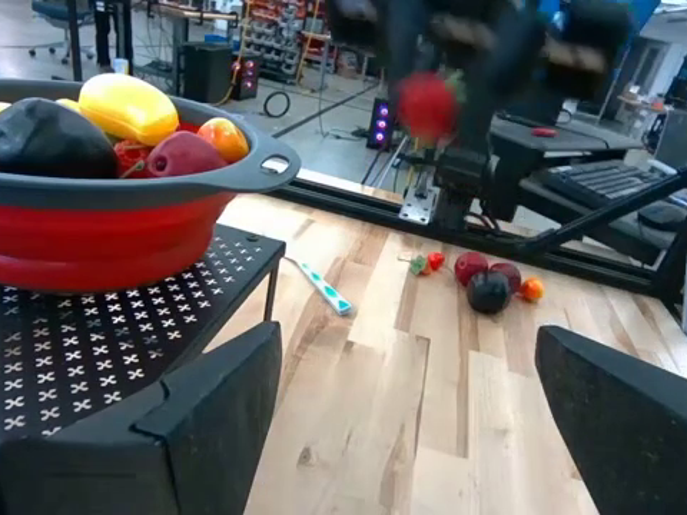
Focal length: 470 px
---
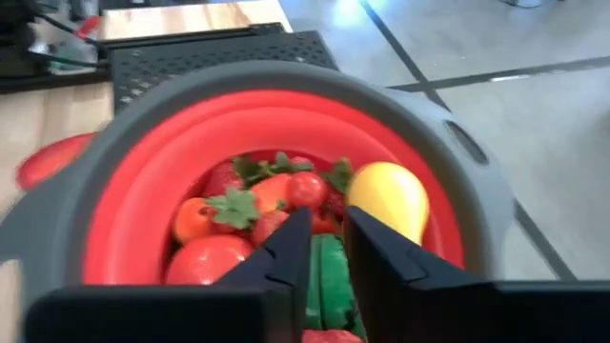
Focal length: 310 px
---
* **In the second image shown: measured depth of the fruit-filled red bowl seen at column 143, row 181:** 17 cm
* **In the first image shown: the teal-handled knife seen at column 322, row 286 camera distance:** 45 cm
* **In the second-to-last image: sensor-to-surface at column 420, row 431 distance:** 33 cm
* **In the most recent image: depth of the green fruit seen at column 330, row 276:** 14 cm
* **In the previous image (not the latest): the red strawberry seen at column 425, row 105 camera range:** 22 cm
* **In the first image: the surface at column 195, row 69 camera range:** 321 cm
